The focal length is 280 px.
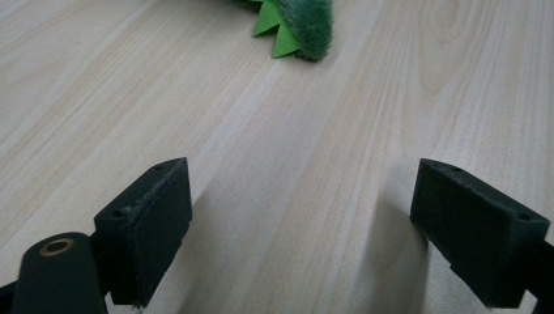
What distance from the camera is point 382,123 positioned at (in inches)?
4.86

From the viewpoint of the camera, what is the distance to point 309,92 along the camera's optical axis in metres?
0.131

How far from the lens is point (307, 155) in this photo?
0.116 m

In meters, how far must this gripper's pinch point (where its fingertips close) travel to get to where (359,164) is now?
0.024

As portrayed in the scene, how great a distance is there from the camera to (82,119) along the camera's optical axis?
124 millimetres

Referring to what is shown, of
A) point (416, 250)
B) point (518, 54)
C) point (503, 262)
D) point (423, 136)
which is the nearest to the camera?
point (503, 262)

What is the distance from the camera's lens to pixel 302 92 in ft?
0.431

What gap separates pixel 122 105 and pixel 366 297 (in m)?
0.126

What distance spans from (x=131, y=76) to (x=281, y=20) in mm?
77

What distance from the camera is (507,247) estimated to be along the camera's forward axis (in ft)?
0.199

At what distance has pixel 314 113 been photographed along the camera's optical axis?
126 mm

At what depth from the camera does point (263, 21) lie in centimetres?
14.2

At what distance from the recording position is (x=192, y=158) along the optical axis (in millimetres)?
115

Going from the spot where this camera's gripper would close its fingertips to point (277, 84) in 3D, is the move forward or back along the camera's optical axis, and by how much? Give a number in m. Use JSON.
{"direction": "forward", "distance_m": 0.020}

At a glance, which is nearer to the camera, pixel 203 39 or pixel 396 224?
pixel 396 224

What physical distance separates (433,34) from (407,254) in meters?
0.118

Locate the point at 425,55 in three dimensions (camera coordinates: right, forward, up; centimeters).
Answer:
(7.5, 14.3, 5.1)

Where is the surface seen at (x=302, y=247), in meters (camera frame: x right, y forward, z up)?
(0.009, 0.099, -0.032)

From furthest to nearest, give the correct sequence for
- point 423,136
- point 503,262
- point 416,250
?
1. point 423,136
2. point 416,250
3. point 503,262

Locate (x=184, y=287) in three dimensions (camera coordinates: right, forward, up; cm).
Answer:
(-3.0, 9.3, -4.3)

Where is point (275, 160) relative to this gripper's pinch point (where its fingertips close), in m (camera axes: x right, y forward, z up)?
(-0.010, 0.001, 0.006)

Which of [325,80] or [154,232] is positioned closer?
[154,232]

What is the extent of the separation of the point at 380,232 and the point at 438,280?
0.023m

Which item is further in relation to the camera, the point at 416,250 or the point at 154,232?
the point at 416,250

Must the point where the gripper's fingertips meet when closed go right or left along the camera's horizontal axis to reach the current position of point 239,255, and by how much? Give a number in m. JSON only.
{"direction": "left", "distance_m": 0.022}

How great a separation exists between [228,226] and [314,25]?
0.313ft
